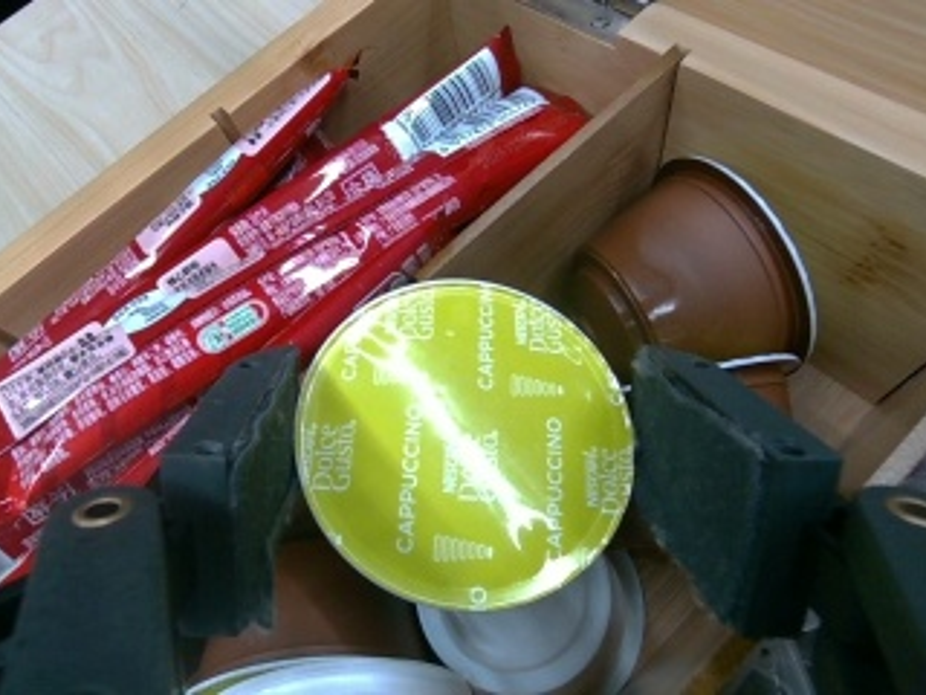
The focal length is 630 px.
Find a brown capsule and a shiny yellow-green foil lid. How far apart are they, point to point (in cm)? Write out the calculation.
Brown capsule: at (695, 267), depth ≈ 12.0 cm
Shiny yellow-green foil lid: at (467, 438), depth ≈ 8.5 cm
Gap in the image plane ≈ 5.4 cm
Depth gap = 12.0 - 8.5 = 3.5 cm
Total distance = √(gap in the image plane² + depth gap²) = √(5.4² + 3.5²) = 6.4 cm
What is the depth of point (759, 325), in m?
0.118
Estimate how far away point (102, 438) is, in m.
0.106
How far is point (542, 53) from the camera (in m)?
0.147
